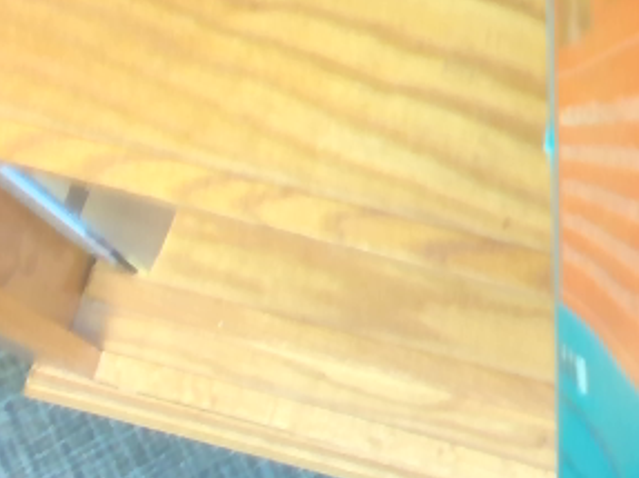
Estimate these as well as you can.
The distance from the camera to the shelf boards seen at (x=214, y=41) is 19.8 in.
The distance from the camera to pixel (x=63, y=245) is 30.4 in.
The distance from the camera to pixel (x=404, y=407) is 32.0 in.
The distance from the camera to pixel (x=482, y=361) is 31.9 in.
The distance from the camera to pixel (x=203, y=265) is 32.6 in.
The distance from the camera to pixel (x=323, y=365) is 32.2 in.
